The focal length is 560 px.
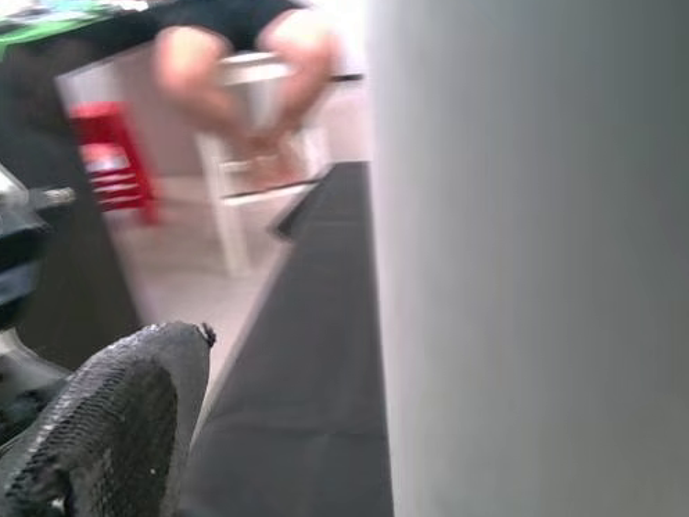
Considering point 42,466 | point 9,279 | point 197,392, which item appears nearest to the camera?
point 42,466

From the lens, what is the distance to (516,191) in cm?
7.0

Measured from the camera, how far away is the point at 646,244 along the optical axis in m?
0.06

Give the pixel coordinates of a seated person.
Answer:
[233,29]

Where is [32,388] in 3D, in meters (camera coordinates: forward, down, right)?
(0.155, 0.036, -0.086)

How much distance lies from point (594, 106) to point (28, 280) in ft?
0.50

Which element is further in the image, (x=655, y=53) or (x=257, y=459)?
(x=257, y=459)

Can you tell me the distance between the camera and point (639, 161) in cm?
6.5

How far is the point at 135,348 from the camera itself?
0.255 ft

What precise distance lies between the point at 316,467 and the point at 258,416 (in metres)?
0.05

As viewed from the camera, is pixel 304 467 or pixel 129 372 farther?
pixel 304 467

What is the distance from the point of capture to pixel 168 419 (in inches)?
3.09

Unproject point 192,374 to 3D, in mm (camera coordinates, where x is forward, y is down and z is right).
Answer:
(86, 18, -23)

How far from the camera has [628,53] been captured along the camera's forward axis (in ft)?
0.22

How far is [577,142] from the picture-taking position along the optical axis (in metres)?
0.07

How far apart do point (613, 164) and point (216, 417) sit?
0.944 ft

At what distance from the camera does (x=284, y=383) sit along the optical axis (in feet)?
1.11
